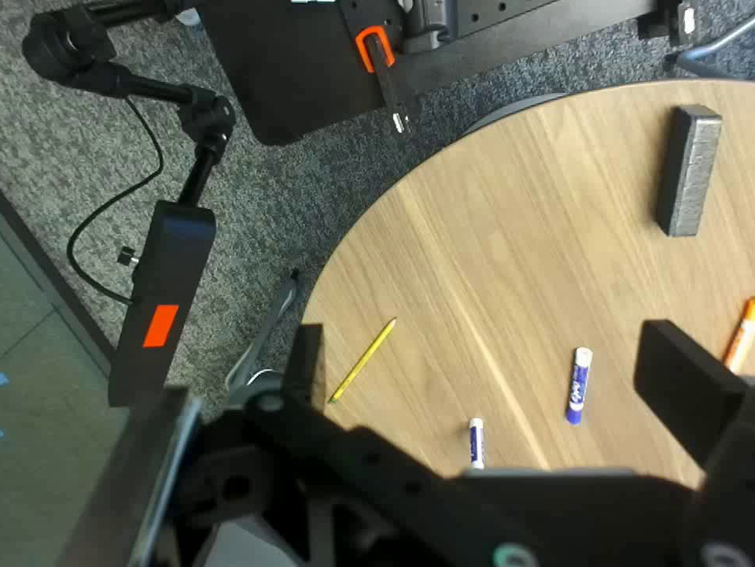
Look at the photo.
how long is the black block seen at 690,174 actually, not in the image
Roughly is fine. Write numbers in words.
fourteen centimetres

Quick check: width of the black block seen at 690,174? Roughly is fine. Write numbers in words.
five centimetres

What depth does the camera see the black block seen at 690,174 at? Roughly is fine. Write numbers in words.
sixty centimetres

